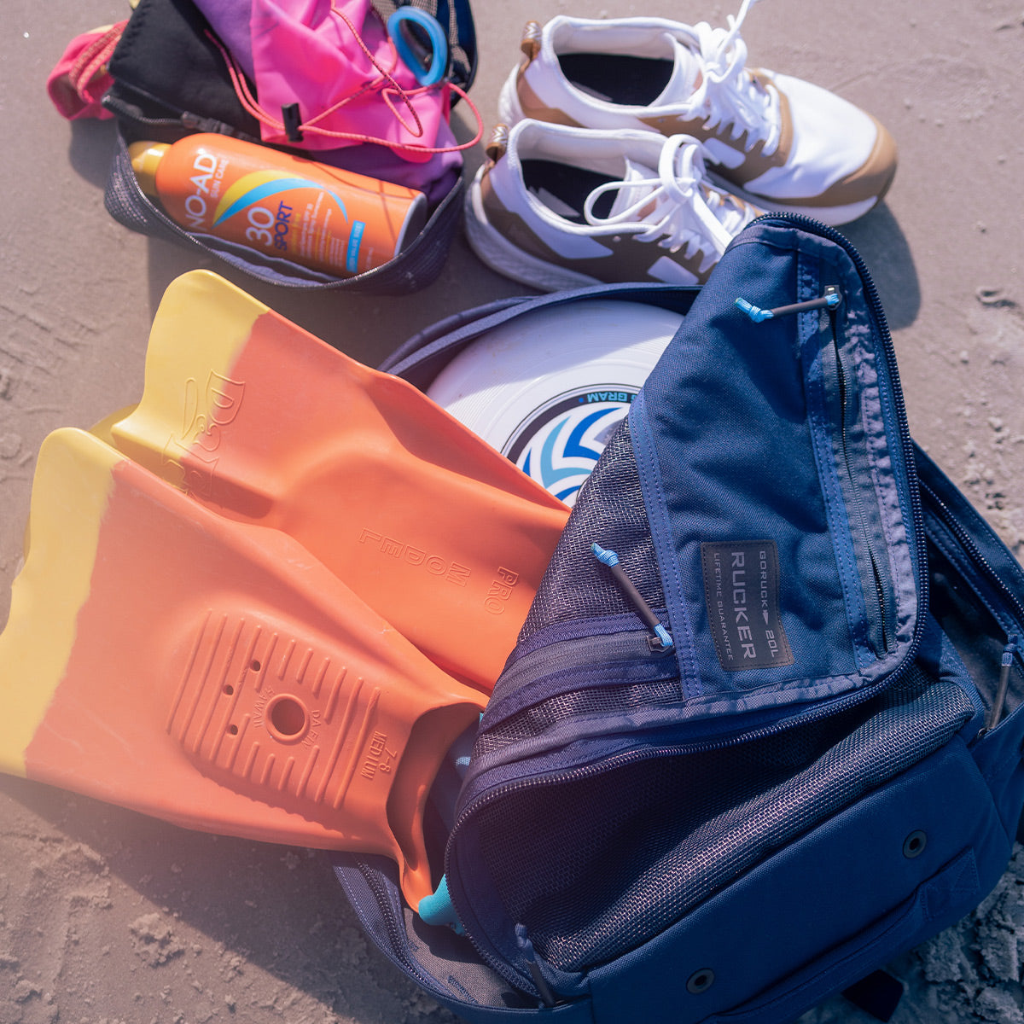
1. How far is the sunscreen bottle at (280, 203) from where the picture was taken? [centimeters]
59.9 cm
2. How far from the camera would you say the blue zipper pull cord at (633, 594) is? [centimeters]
48.5 cm
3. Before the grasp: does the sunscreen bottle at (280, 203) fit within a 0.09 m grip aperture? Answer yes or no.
Yes
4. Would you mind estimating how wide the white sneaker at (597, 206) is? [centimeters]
10.0 cm
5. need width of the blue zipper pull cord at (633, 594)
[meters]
0.006 m
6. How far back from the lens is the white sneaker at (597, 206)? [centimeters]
67.0 cm
